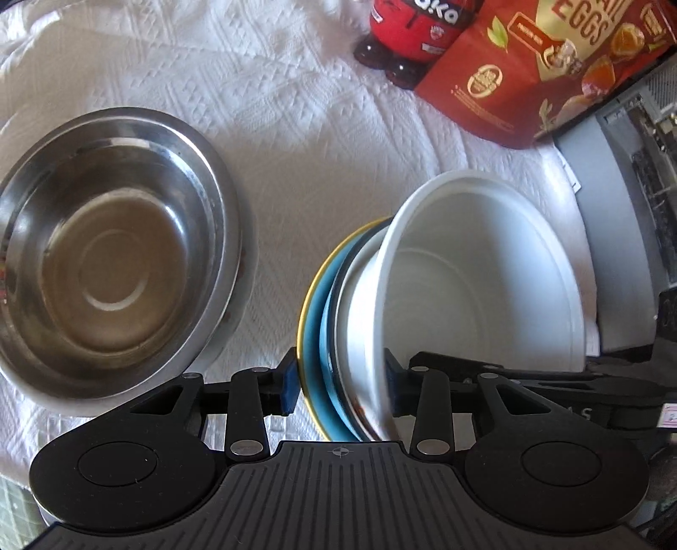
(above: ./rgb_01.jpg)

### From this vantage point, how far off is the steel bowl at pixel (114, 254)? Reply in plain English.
The depth is 16.8 cm.

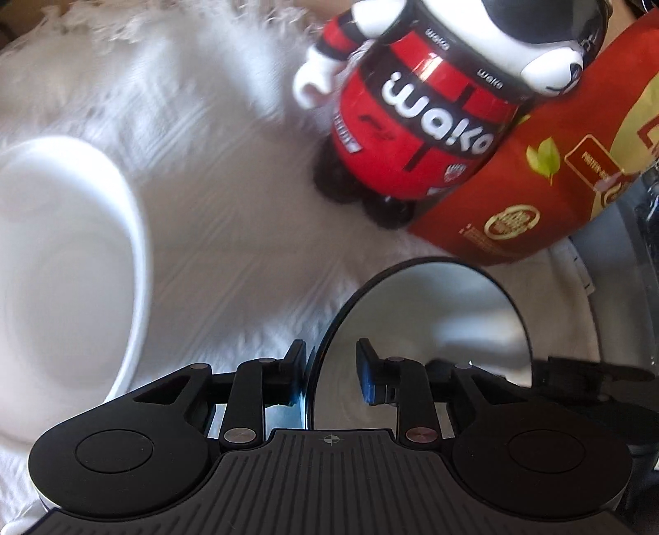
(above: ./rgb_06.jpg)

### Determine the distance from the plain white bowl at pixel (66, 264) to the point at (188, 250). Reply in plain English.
I'd say 8.7 cm.

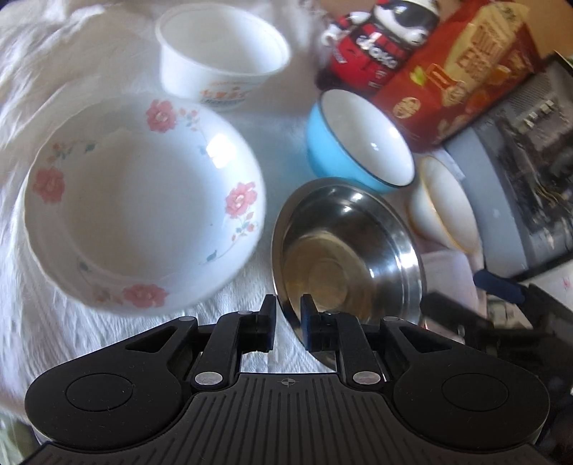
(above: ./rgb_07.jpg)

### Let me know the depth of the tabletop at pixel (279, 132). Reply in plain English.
Roughly 29.8 cm.

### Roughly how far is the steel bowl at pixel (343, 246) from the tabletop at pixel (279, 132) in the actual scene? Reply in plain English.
That's roughly 15.1 cm.

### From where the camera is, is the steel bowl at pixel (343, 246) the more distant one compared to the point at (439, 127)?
No

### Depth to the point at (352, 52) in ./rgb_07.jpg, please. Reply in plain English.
Around 30.8 cm.

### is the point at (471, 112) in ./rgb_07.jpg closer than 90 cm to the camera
Yes

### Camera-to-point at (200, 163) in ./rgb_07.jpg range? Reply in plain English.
Estimated at 22.0 cm.

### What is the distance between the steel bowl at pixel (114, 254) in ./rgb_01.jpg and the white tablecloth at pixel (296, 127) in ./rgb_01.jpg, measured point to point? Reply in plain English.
Looks like 17.5 cm.

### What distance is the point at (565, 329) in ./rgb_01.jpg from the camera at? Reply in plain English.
The depth is 14.2 cm.

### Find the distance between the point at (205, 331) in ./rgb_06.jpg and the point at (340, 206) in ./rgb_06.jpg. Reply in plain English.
The distance is about 13.1 cm.

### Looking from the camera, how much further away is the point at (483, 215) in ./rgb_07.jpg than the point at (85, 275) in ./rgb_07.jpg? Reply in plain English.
by 26.2 cm

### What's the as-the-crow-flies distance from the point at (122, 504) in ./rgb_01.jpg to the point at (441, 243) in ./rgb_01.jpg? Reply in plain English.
Just about 16.6 cm.

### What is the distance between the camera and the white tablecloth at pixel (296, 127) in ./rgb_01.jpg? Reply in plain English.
24.5 cm, roughly.

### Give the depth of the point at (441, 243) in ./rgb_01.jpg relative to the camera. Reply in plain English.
16.0 cm.

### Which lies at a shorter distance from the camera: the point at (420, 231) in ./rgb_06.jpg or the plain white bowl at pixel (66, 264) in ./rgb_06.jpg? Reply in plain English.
The plain white bowl at pixel (66, 264) in ./rgb_06.jpg is closer to the camera.

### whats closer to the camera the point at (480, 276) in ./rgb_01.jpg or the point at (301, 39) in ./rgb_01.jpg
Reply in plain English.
That would be the point at (480, 276) in ./rgb_01.jpg.

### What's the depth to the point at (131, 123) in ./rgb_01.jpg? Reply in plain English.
13.9 cm.

